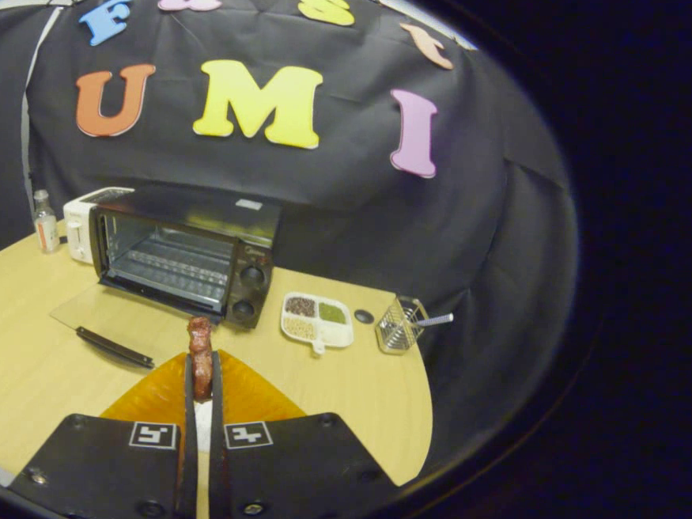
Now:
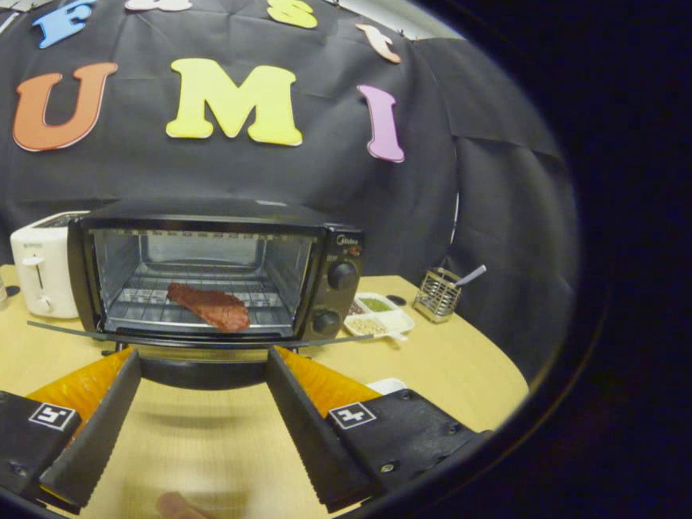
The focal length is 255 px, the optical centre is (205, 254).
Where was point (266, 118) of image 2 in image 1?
[284, 120]
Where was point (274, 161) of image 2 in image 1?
[288, 162]
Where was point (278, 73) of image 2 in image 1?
[304, 75]
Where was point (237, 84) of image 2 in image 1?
[260, 85]
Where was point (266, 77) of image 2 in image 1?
[291, 78]
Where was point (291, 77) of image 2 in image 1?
[317, 79]
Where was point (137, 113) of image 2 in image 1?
[171, 111]
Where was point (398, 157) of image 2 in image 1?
[428, 171]
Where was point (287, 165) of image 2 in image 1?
[301, 167]
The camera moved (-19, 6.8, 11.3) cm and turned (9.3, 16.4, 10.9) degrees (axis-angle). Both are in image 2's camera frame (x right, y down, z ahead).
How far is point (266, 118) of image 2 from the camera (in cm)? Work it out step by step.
Match in image 1: (284, 120)
Lens distortion: too large to triangulate
Depth ≈ 55.8 cm
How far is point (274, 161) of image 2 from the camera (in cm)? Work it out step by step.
Match in image 1: (288, 162)
Lens distortion: too large to triangulate
Depth ≈ 59.1 cm
